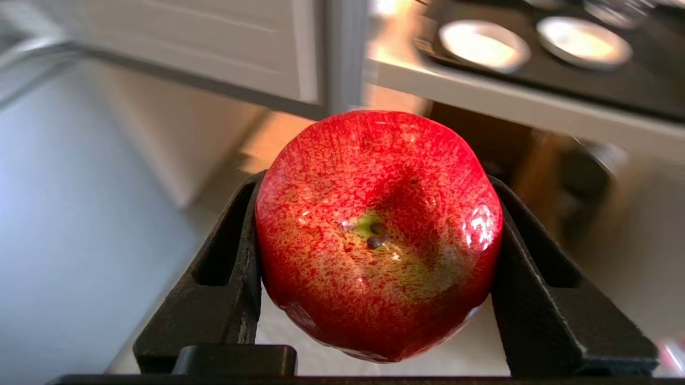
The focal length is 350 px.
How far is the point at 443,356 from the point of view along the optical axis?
95.8 centimetres

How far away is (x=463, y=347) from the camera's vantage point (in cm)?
96.9

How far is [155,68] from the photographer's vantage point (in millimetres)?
473

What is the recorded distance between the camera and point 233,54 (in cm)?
41.5
